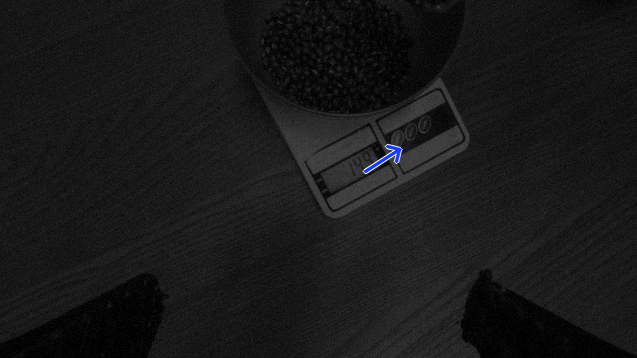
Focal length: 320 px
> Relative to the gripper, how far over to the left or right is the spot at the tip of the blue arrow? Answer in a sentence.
The off-center distance of the spot at the tip of the blue arrow from the gripper centerline is 7.3 cm to the right.
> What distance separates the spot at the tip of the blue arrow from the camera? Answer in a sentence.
From the viewpoint of this photo, the spot at the tip of the blue arrow is 29.3 cm away.
